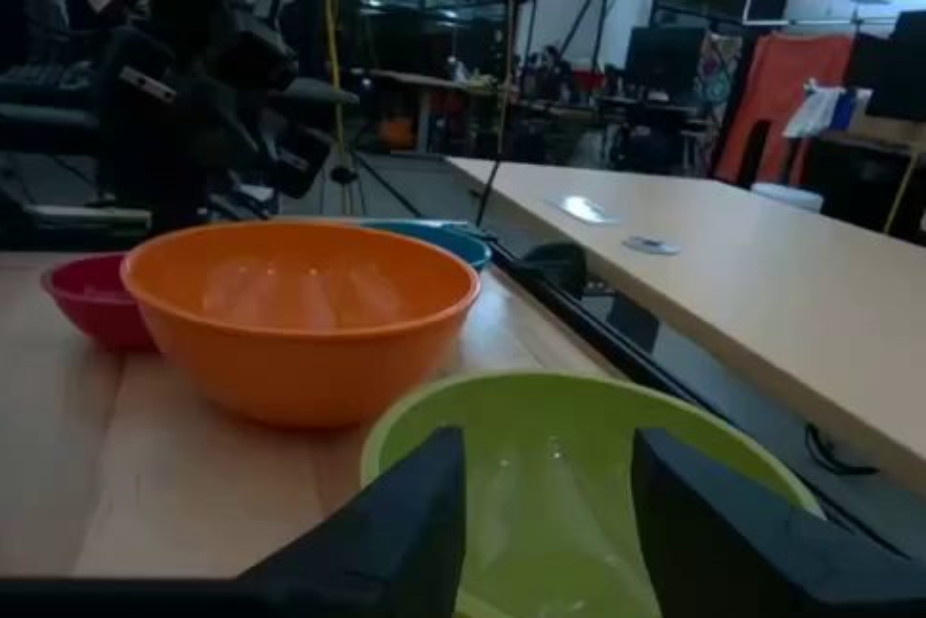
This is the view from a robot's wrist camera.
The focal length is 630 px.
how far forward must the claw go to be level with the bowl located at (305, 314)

roughly 37.3 centimeters

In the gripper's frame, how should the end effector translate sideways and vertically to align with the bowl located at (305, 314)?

left by 15.4 centimeters, then down by 9.2 centimeters

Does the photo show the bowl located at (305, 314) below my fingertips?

no

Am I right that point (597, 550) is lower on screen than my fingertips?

yes

